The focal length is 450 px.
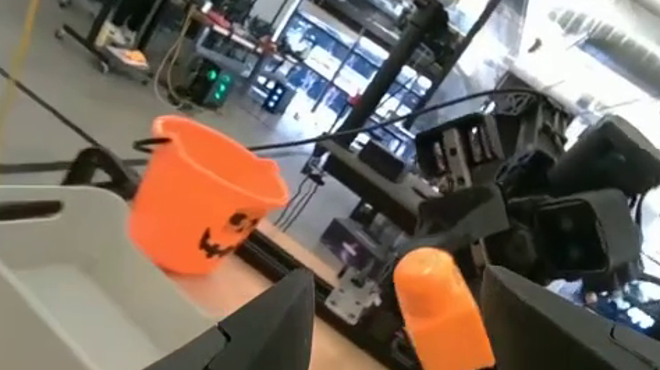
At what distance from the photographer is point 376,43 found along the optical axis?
15.921 ft

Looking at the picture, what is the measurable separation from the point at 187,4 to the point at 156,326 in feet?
13.663

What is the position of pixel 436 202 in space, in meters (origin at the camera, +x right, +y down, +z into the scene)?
(0.071, 0.012, 0.295)

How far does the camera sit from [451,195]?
28.9cm

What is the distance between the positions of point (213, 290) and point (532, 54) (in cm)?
475.8

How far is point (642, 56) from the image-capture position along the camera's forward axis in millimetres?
3815

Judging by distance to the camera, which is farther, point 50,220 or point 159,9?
point 159,9

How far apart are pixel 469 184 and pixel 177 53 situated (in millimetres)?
4341

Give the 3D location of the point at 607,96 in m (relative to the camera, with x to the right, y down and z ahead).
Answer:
(2.696, -0.858, 4.252)

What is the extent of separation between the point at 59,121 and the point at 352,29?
10.408 ft

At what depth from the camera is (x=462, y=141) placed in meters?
0.305

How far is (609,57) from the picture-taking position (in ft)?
13.230

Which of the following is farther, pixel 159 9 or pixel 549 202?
pixel 159 9

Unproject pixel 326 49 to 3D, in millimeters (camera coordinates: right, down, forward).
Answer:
(-31, -1450, 4903)

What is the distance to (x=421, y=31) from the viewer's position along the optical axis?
1048 mm

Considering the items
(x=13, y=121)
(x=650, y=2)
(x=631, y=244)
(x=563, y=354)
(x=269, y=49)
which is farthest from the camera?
(x=269, y=49)

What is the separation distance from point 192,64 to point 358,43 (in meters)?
1.712

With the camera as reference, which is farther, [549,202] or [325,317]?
[325,317]

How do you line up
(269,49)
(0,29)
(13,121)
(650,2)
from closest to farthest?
(13,121), (0,29), (650,2), (269,49)

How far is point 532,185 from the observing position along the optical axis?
375mm

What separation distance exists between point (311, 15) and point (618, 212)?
5029 mm

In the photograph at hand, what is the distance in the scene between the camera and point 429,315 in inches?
7.56

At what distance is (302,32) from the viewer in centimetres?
493.4
